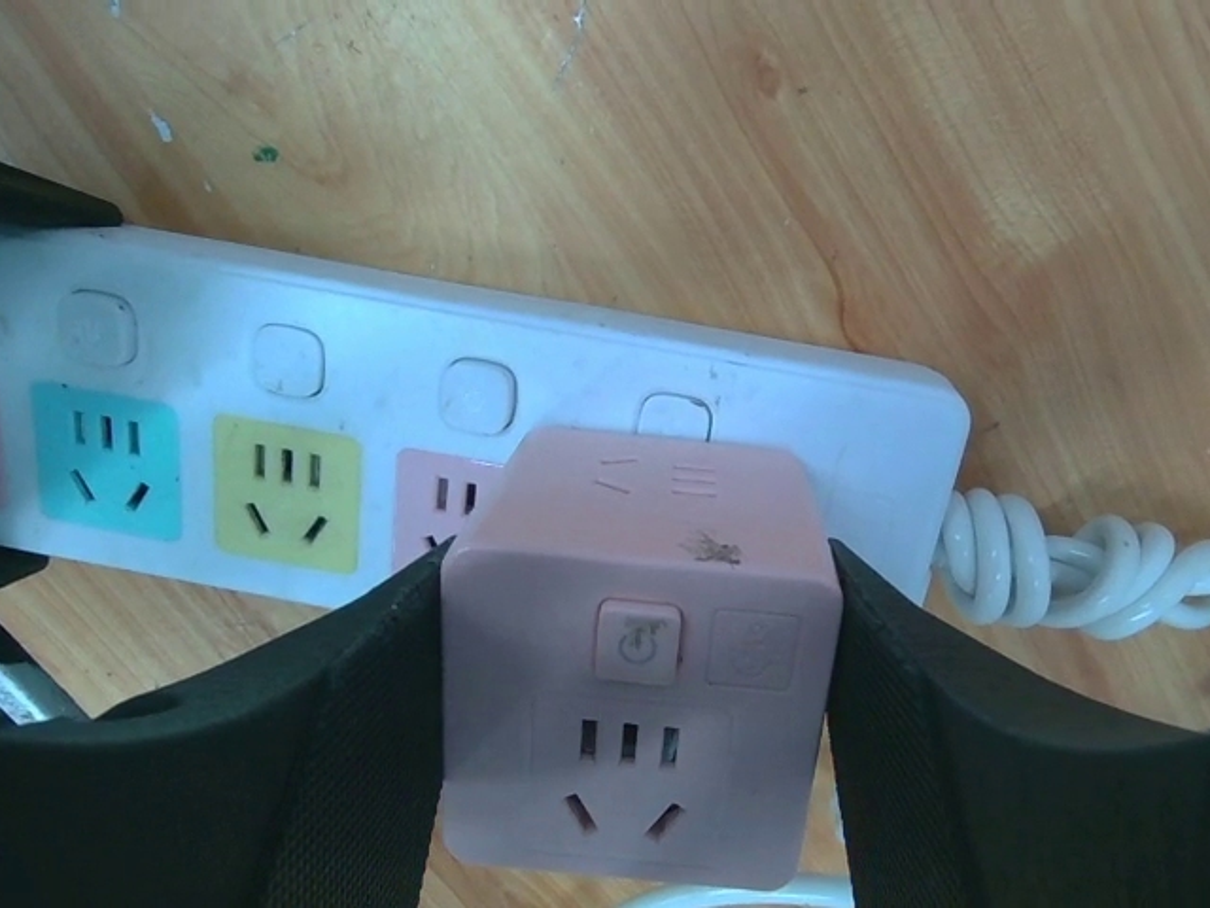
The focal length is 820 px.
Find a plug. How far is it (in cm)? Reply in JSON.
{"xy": [641, 587], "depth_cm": 11.8}
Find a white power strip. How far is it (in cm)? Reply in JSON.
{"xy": [174, 398], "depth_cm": 17.6}
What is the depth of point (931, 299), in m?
0.19
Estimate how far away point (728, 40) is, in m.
0.17
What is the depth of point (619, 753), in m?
0.12
